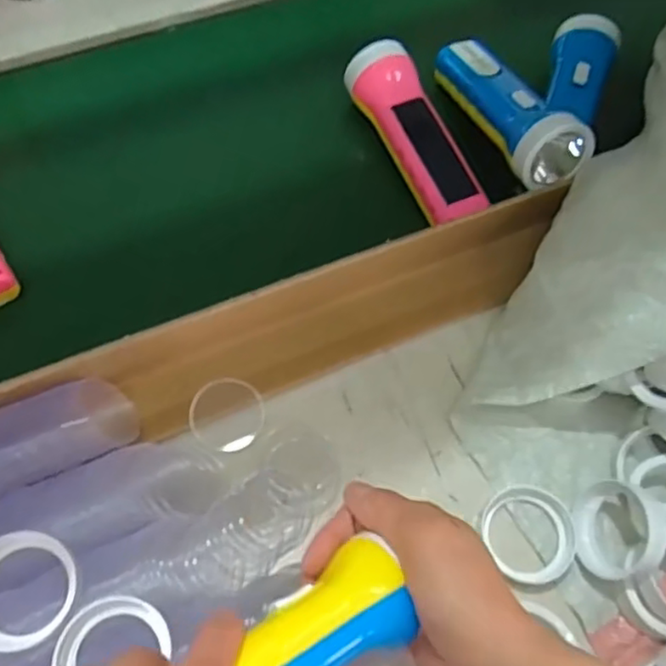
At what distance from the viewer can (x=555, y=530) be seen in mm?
389

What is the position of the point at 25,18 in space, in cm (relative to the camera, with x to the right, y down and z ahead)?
(-26.8, -27.4, 57.4)

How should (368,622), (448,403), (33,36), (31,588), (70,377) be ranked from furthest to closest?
(33,36), (448,403), (70,377), (31,588), (368,622)

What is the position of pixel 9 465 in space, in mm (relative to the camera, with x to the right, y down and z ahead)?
(-176, 72, 359)

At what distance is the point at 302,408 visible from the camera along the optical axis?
413mm

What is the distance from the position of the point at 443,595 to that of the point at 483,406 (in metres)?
0.155

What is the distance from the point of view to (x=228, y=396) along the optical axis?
41.0 cm

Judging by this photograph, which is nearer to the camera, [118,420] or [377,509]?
[377,509]

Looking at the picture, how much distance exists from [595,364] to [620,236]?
73 millimetres

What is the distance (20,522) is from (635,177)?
0.394m

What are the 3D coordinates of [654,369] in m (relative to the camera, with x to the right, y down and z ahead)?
(0.187, 0.021, 0.382)

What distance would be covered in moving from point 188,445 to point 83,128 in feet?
1.039

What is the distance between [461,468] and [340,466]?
0.075 m

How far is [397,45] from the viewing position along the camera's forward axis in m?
0.514

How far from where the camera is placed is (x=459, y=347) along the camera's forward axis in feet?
1.435

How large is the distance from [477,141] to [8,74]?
396mm

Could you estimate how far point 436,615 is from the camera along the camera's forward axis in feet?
0.917

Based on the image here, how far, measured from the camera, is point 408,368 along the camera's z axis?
426 millimetres

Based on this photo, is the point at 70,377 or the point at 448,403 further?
the point at 448,403

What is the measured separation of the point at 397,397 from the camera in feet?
1.366

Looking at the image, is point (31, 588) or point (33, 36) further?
point (33, 36)

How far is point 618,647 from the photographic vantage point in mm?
365

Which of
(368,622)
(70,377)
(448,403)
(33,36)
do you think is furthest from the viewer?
(33,36)
